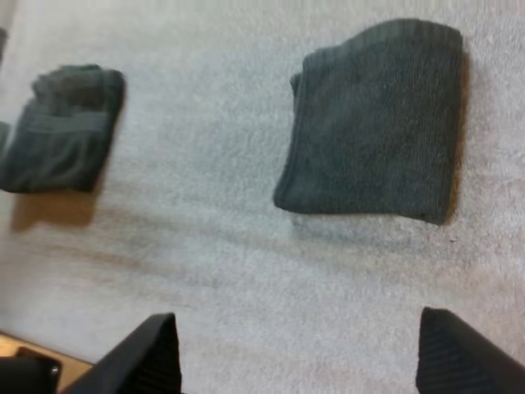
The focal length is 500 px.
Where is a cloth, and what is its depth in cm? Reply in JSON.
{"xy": [59, 149], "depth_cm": 49.6}
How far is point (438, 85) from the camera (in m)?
0.307
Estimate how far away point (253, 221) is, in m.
0.386
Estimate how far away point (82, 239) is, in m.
0.497
